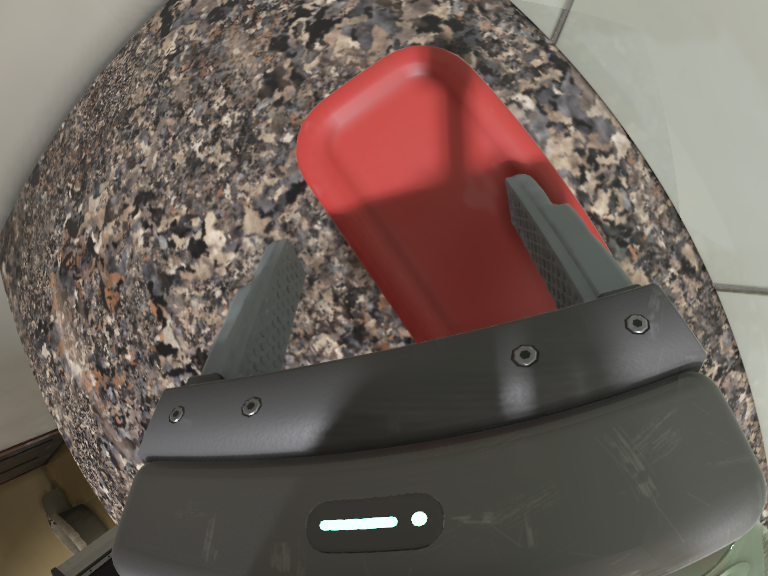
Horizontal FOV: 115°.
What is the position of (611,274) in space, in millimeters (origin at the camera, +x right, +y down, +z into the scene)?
(55, -3, 81)

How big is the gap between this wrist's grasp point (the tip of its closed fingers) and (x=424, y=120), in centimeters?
5.7

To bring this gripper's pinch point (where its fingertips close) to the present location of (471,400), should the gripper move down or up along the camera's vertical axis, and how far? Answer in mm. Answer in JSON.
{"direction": "down", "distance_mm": 41}

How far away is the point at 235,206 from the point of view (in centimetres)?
25.3

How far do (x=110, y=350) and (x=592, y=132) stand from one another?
1.396 ft

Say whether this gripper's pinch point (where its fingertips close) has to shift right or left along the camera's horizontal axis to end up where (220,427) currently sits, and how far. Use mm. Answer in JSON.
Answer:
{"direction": "left", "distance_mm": 37}

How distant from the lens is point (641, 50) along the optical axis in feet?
0.451

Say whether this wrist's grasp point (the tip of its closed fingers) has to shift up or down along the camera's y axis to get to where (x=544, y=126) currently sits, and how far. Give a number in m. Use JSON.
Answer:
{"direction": "up", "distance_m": 0.079}

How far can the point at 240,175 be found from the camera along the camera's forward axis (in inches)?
9.89

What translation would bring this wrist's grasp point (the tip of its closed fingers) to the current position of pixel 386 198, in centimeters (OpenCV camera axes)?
(-0.5, -1.7, 2.0)

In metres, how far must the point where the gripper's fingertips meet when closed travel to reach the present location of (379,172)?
0.036

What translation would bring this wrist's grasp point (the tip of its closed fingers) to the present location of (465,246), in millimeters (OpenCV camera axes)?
(30, 6, 15)

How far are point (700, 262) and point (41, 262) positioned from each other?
609 mm

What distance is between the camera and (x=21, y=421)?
870mm

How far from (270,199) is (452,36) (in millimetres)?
170

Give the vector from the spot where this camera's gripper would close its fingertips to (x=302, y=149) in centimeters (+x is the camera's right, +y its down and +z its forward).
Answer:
(-4.5, -4.2, 2.1)

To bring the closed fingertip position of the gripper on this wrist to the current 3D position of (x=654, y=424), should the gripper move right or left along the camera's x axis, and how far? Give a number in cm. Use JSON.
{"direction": "right", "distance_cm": 3.1}

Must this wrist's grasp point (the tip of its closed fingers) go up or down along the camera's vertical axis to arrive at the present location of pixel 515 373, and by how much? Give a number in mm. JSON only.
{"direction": "down", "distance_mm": 38}

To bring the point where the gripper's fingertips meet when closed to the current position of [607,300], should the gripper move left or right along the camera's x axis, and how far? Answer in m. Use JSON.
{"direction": "right", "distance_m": 0.034}

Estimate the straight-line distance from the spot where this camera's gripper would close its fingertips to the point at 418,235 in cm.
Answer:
2.0
